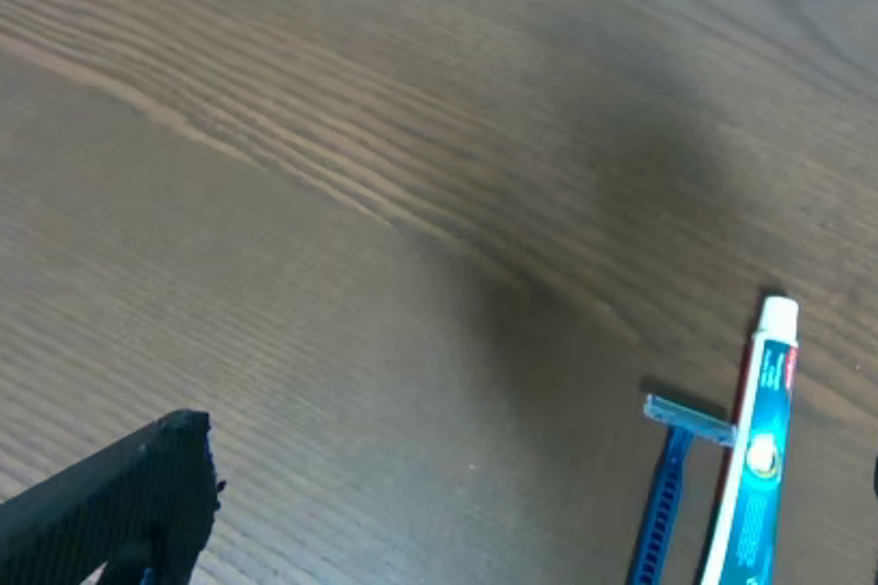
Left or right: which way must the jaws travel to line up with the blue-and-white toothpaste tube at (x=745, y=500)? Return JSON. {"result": "right"}
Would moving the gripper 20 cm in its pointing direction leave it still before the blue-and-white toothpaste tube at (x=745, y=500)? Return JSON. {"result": false}
